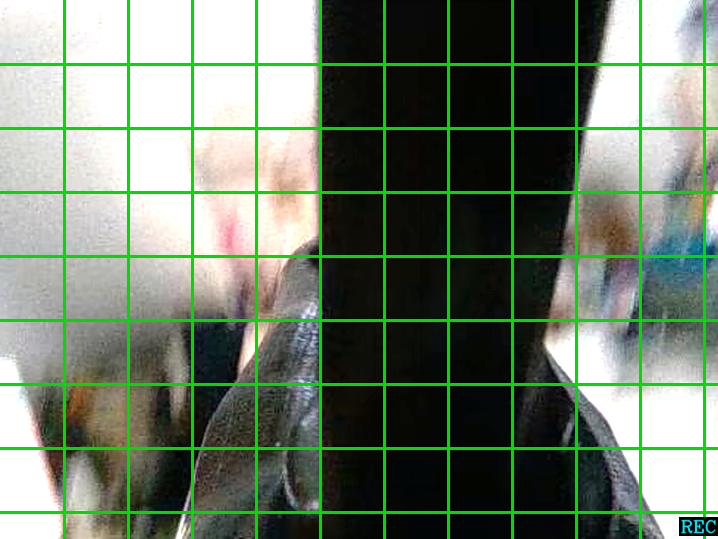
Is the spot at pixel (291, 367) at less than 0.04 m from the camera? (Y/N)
N

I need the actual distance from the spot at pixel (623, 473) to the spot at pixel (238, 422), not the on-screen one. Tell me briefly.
It comes to 0.040 m.

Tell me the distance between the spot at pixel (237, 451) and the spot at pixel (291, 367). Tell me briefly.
Around 0.010 m.

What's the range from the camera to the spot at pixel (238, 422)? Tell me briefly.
That's 0.062 m.

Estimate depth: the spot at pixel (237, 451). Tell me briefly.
The camera is 0.059 m from the spot at pixel (237, 451).

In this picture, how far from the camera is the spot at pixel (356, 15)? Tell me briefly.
The camera is 0.051 m from the spot at pixel (356, 15).

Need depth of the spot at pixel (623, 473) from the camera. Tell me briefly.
It's about 0.063 m away.

